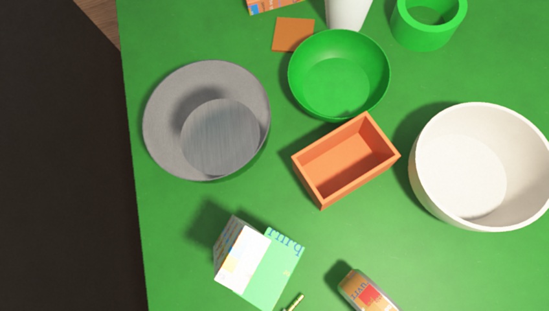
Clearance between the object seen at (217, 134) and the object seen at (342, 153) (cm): 4 cm
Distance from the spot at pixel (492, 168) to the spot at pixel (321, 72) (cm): 28 cm
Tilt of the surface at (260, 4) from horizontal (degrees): 90 degrees
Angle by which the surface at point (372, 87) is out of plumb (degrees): 50 degrees
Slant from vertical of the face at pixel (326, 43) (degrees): 26 degrees
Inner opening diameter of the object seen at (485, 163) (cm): 15 cm
